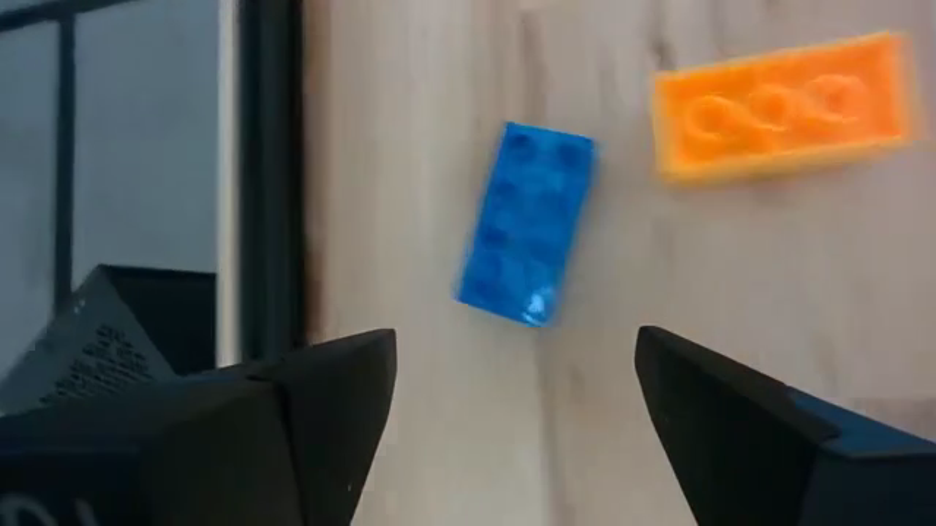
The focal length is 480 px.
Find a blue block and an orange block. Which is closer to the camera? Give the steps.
Blue block: at (525, 221), depth ≈ 14.6 cm
Orange block: at (780, 107), depth ≈ 12.5 cm
Depths: 12.5 < 14.6
Closer to the camera: orange block
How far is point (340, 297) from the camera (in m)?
0.184
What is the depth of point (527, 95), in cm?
16.7
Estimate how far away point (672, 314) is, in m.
0.152
